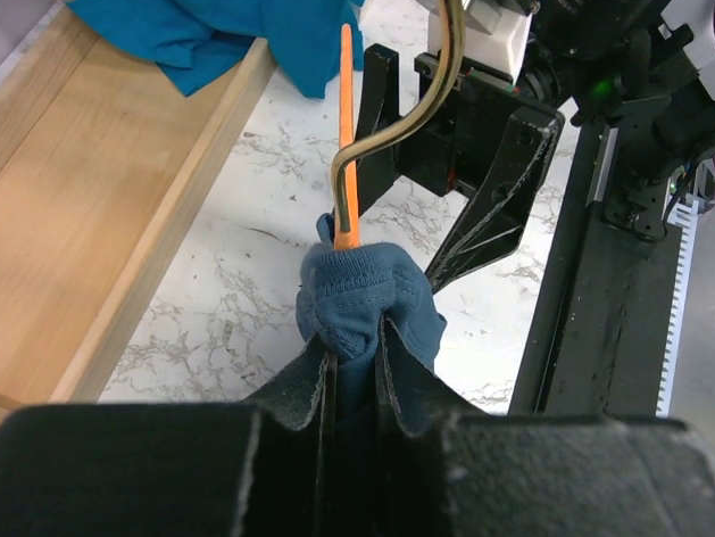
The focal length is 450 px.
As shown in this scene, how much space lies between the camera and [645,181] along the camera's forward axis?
536 millimetres

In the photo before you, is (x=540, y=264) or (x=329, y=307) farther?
(x=540, y=264)

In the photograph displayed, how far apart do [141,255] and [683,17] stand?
466mm

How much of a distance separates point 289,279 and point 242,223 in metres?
0.085

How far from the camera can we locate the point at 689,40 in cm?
28.5

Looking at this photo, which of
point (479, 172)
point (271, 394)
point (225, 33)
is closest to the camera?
point (271, 394)

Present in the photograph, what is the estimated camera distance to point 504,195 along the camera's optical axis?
9.48 inches

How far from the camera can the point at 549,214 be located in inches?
21.02

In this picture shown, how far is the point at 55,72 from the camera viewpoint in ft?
1.708

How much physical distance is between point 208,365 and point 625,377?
1.441 ft

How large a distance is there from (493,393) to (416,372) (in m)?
0.401

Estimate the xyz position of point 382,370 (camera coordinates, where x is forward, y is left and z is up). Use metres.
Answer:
(0.099, -0.006, -0.023)

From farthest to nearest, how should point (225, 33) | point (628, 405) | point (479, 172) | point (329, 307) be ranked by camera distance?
point (225, 33), point (628, 405), point (479, 172), point (329, 307)

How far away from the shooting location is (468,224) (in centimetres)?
25.0

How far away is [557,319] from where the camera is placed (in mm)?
497

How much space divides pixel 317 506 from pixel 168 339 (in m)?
0.425

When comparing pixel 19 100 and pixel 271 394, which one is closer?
pixel 271 394

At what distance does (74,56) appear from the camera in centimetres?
53.9

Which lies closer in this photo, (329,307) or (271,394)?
(271,394)

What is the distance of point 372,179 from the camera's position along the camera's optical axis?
1.002 ft

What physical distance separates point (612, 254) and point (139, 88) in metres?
0.603

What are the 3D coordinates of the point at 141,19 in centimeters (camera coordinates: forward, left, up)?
(52.8, 25.7, 29.6)

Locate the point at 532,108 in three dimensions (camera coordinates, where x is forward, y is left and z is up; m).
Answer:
(0.221, -0.088, 0.080)
